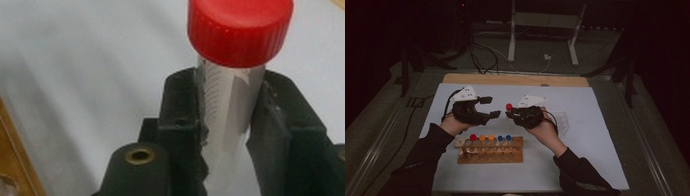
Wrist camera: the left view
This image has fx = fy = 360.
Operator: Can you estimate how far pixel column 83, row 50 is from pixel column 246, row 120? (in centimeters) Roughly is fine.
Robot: 28 centimeters
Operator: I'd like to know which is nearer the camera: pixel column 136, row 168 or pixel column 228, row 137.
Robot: Pixel column 136, row 168
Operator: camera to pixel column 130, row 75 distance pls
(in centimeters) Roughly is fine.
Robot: 32 centimeters
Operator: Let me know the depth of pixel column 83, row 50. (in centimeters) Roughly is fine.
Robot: 34 centimeters
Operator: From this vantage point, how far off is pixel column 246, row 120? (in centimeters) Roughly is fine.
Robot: 9 centimeters
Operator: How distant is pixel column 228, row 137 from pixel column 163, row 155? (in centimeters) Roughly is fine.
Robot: 2 centimeters
